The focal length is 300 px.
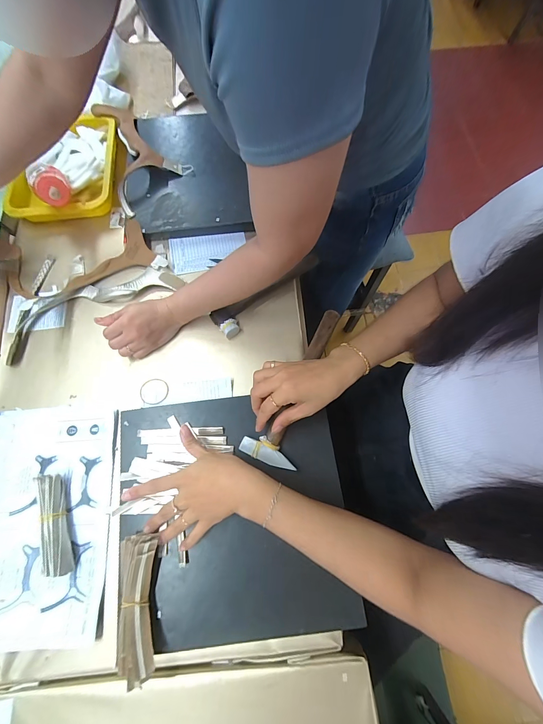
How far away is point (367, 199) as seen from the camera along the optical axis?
459 millimetres

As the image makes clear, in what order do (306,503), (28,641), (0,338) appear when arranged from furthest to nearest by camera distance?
(0,338) → (28,641) → (306,503)

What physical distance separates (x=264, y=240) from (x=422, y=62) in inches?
10.13

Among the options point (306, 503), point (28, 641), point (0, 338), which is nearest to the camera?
point (306, 503)

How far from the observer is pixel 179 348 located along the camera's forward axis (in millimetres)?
487

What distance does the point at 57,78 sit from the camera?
367 millimetres

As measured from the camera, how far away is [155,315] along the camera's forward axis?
462 mm

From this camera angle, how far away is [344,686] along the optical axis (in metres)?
0.349

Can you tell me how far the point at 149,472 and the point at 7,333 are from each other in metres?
0.361

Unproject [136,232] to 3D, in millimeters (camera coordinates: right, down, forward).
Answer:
(-245, -234, 537)

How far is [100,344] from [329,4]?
0.490 metres

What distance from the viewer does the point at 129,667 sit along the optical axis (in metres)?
0.315

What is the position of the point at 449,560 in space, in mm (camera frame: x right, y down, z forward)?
(173, 193, 286)

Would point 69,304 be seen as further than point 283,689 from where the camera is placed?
Yes

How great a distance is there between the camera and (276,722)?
1.133 ft

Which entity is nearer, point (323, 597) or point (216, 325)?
point (323, 597)

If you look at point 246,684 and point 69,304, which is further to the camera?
point 69,304

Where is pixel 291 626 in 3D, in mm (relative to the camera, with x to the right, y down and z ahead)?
(24, 324, 358)

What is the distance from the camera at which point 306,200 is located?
282mm

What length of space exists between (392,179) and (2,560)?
76.2 centimetres

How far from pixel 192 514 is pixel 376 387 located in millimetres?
354

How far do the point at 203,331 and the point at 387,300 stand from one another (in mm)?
1052

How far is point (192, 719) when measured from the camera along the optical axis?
34.8 centimetres
